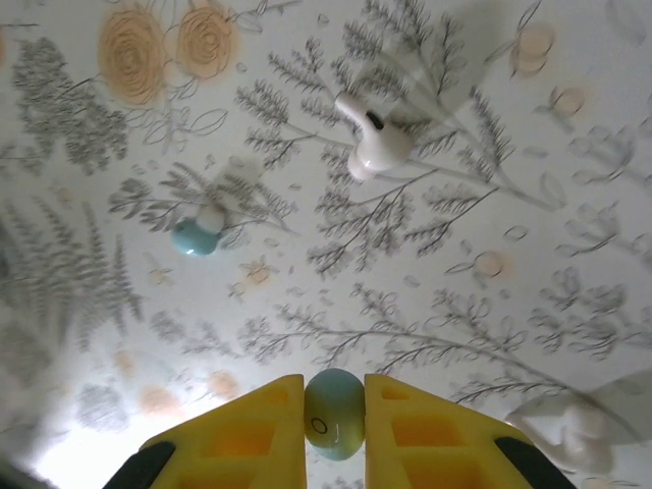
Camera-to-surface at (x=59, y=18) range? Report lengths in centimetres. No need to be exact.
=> 19
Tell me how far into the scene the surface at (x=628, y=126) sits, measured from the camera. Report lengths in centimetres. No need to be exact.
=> 11
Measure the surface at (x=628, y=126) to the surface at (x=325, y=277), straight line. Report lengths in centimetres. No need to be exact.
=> 11
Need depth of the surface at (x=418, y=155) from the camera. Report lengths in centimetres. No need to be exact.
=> 14
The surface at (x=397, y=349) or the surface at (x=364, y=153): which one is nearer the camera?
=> surface at (x=364, y=153)
